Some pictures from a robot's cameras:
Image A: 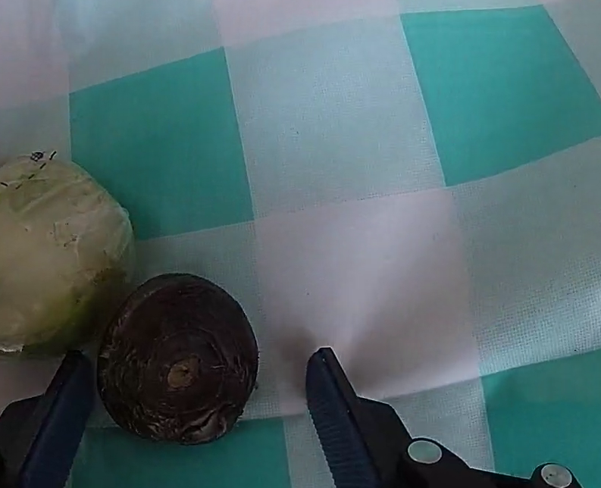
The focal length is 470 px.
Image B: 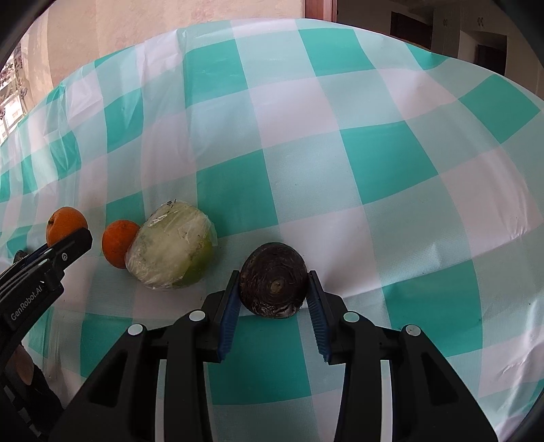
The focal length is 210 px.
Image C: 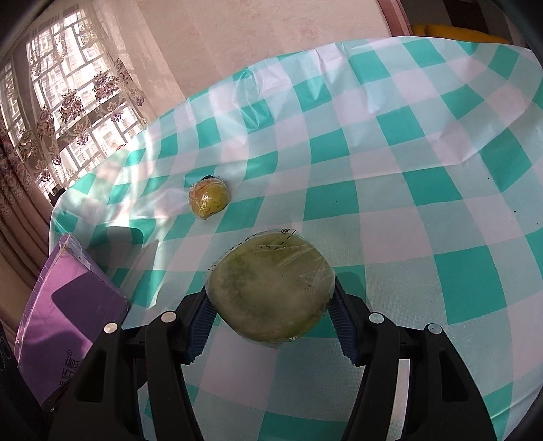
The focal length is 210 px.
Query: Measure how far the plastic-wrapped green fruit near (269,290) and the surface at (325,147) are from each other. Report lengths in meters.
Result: Roughly 0.255 m
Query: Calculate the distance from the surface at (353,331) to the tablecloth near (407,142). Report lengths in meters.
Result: Roughly 0.252 m
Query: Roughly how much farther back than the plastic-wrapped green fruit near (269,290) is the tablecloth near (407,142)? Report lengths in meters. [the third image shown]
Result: Roughly 0.123 m
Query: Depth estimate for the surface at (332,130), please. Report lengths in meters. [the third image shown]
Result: Roughly 0.286 m
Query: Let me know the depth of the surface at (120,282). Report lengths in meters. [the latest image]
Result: Roughly 0.268 m
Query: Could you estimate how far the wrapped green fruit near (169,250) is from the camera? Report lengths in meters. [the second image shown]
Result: Roughly 0.111 m
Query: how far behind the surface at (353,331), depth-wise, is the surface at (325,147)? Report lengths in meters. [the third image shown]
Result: Roughly 0.217 m
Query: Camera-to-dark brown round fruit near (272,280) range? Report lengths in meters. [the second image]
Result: Roughly 0.107 m
